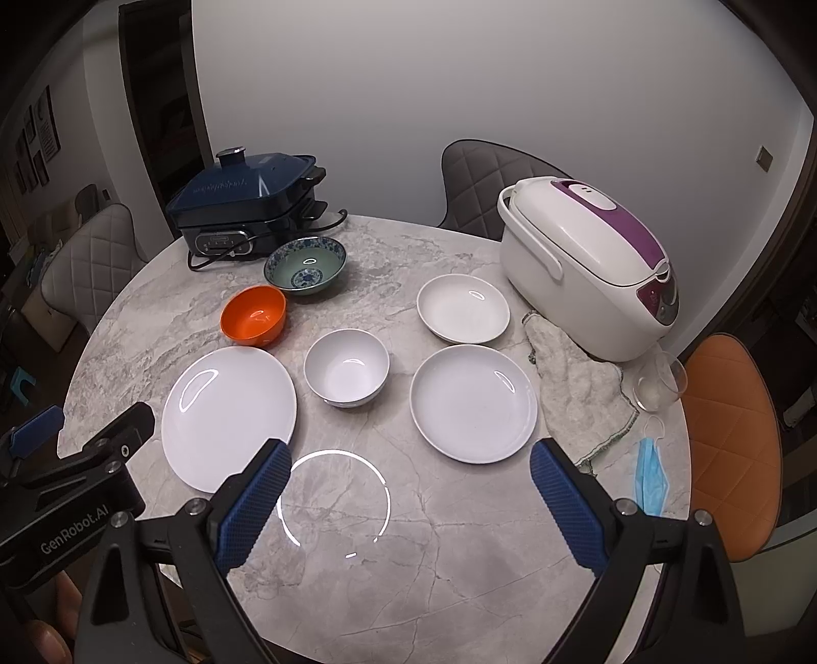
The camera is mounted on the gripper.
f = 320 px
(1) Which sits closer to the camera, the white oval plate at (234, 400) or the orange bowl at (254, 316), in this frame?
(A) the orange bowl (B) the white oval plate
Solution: (B)
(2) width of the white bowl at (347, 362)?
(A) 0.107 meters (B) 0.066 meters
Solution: (A)
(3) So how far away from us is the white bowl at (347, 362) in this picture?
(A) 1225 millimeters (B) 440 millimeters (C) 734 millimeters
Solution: (B)
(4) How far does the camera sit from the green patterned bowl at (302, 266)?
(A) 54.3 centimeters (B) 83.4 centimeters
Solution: (A)
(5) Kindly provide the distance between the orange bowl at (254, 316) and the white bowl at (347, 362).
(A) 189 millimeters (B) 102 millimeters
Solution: (A)
